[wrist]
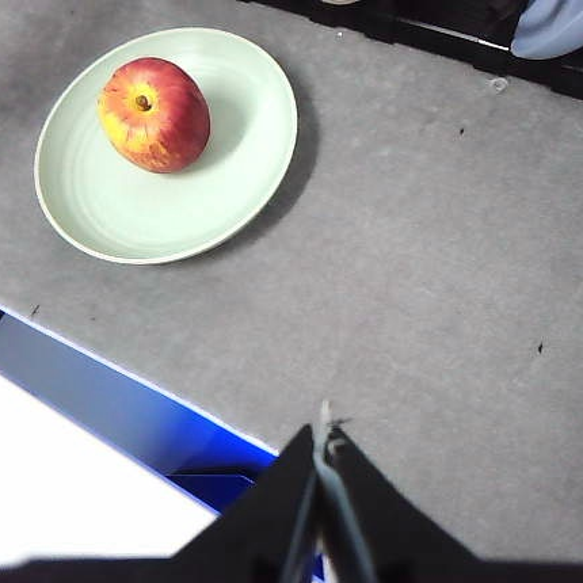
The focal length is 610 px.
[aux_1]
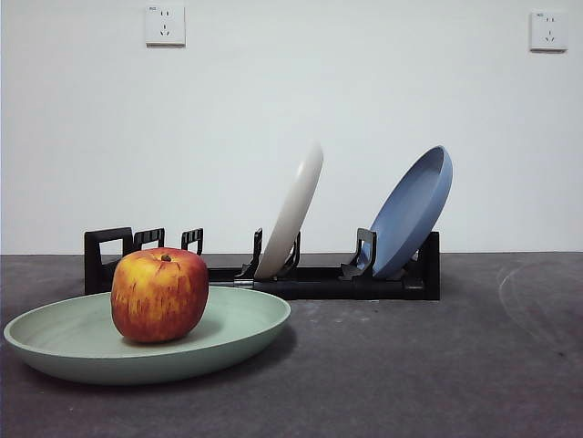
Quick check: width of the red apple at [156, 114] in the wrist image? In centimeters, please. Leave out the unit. 6.9
